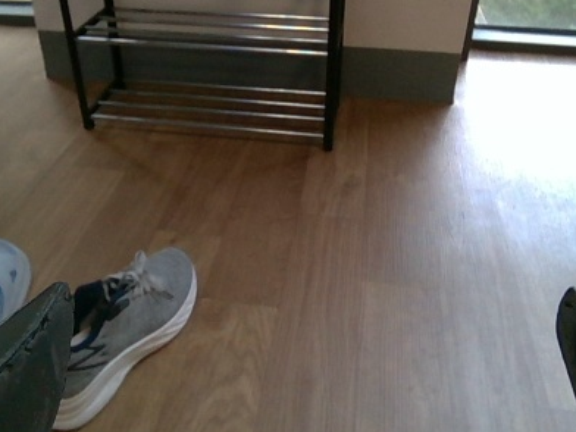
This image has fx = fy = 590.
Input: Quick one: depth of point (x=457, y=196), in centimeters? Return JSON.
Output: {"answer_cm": 101.2}
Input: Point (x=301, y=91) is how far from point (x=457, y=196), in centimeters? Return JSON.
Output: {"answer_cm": 46.1}
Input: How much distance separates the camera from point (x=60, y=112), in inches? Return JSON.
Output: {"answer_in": 48.1}
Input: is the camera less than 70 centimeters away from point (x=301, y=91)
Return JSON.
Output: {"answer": false}
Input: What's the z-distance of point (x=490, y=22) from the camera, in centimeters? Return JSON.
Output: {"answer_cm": 168.8}
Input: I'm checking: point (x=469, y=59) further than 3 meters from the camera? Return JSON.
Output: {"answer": false}
